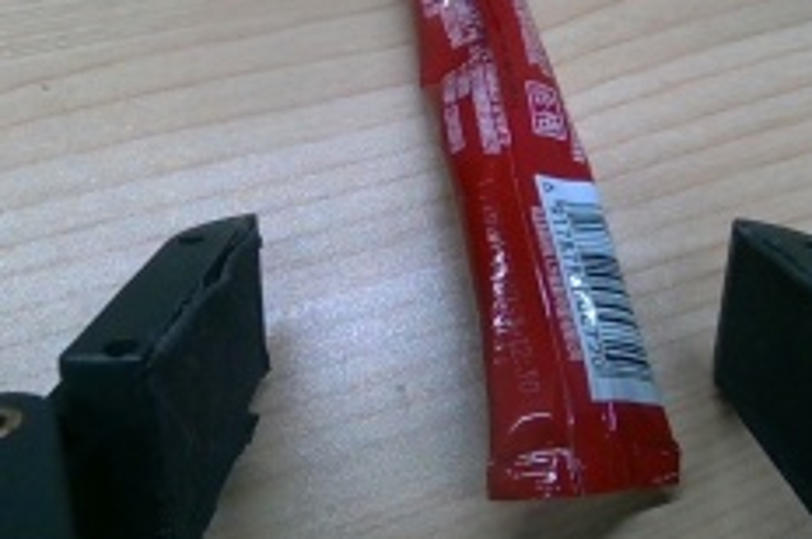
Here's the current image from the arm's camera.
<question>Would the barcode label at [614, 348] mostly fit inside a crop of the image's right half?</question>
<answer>Yes.</answer>
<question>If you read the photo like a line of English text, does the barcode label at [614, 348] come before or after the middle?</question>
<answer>After.</answer>
